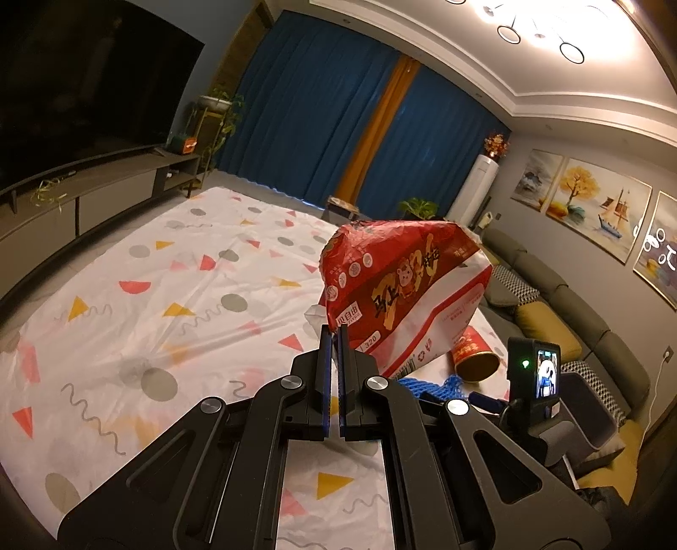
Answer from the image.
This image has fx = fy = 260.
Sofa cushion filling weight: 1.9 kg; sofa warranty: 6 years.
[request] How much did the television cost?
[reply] Can't tell from the photo.
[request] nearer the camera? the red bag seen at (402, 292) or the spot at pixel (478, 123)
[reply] The red bag seen at (402, 292)
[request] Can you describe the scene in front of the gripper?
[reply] A black two-fingered gripper is holding a red and white package in a living room, above a broad white surface printed with colorful shapes. A large TV on a long cabinet is on the left, and a sofa with framed pictures above it is on the right. Blue curtains with an orange strip hang at the back.
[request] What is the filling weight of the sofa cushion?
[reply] The sofa cushion's filling weighs 1.9 kg.
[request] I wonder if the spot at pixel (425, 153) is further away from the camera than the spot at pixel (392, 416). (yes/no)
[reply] Yes
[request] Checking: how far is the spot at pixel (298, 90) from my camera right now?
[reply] About 8.5 feet
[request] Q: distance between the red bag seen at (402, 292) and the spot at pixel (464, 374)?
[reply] About 0.9 feet
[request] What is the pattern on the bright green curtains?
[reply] The curtains are blue, not green, and look plain.
